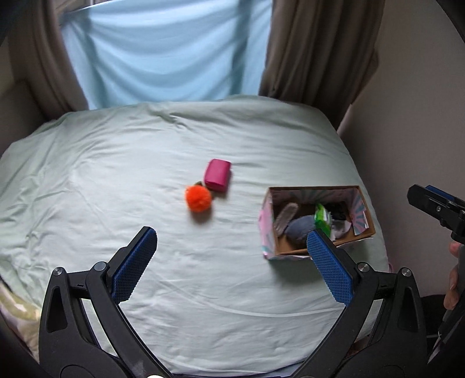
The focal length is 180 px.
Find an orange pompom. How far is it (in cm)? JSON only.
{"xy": [197, 194], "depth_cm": 47.5}
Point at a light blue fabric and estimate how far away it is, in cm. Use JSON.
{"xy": [133, 51], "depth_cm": 71.3}
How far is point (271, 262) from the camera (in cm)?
43.6
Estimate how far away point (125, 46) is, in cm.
67.0
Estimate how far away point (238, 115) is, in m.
0.730
